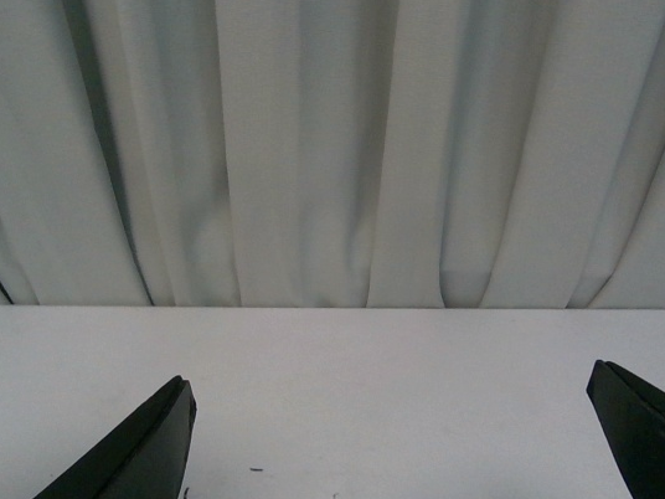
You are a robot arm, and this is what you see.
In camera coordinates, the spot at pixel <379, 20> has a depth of 410 millimetres.
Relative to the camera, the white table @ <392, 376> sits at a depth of 464 millimetres.
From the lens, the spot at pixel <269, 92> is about 418 millimetres away.
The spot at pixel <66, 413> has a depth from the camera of 429 millimetres.
